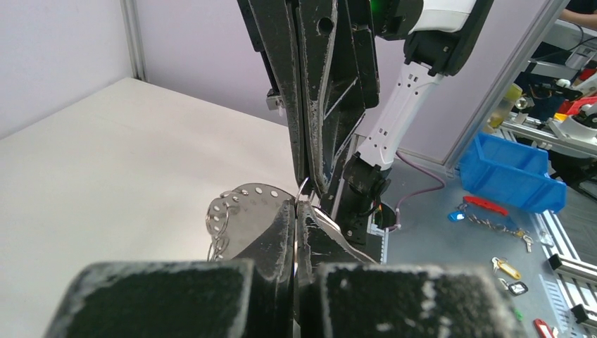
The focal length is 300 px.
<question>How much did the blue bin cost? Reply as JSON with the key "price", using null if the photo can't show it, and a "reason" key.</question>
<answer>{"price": null, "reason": "The photo doesn't show what the bin cost."}</answer>
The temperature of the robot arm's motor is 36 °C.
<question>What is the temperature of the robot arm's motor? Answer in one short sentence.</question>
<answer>The robot arm's motor is at 36 °C.</answer>
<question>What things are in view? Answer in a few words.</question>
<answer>Black grippers, a white and black robot arm, a blue bin, keys, a pale table, a perforated metal piece</answer>
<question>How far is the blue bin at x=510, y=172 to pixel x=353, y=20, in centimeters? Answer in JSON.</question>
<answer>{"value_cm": 75.3}</answer>
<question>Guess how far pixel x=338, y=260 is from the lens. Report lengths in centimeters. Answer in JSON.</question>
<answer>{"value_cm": 7.9}</answer>
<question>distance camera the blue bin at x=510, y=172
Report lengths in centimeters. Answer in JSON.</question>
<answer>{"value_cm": 74.1}</answer>
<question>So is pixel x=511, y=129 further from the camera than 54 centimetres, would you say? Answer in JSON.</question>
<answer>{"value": true}</answer>
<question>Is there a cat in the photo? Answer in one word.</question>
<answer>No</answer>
